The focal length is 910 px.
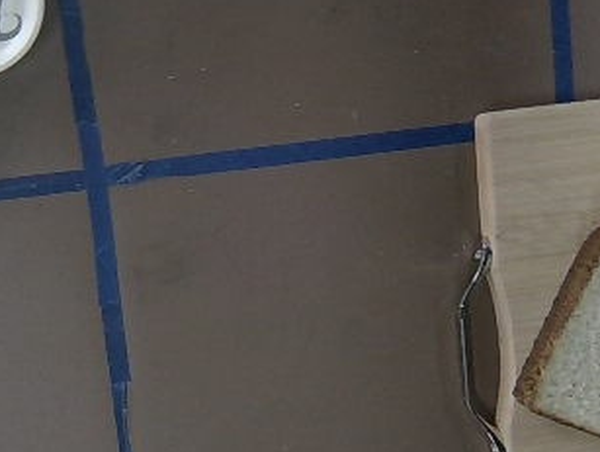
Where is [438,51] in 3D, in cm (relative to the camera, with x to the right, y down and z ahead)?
(6.8, -8.5, 44.8)

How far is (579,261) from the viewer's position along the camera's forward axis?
45.2cm

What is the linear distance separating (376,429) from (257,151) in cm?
15.5

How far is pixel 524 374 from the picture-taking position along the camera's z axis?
17.87 inches

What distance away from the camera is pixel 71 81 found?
422 millimetres

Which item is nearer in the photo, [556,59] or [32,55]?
[32,55]

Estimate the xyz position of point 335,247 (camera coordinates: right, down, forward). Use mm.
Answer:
(17, 11, 452)

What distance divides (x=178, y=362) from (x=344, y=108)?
0.149 metres

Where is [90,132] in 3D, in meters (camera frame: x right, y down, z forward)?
(-0.098, -0.044, 0.427)

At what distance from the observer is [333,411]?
462mm

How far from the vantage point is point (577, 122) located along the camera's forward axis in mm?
449

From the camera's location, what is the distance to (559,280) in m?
0.457

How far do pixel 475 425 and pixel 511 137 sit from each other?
0.150 meters

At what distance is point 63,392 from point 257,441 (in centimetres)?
9.9

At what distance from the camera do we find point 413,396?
0.468 metres

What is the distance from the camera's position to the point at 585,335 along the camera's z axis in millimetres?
449

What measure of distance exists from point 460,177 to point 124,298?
0.580 feet

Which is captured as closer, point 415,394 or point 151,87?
point 151,87

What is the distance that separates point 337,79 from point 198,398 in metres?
0.171

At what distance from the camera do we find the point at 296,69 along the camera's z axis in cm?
43.8
